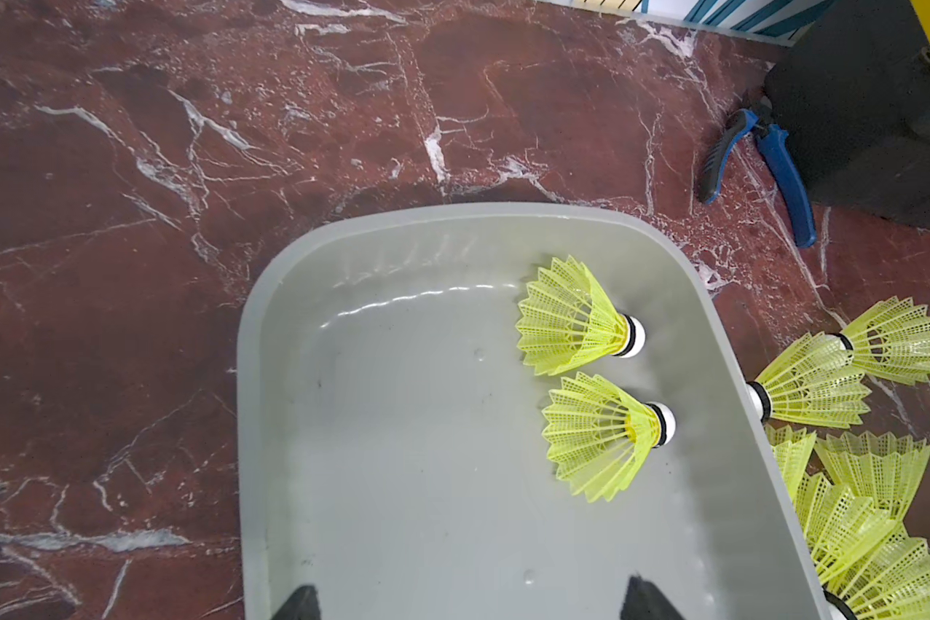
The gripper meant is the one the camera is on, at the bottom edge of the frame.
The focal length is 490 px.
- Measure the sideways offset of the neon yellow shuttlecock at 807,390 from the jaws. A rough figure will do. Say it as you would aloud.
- right: two hundred twenty millimetres
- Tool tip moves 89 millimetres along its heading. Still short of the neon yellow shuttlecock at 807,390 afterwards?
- yes
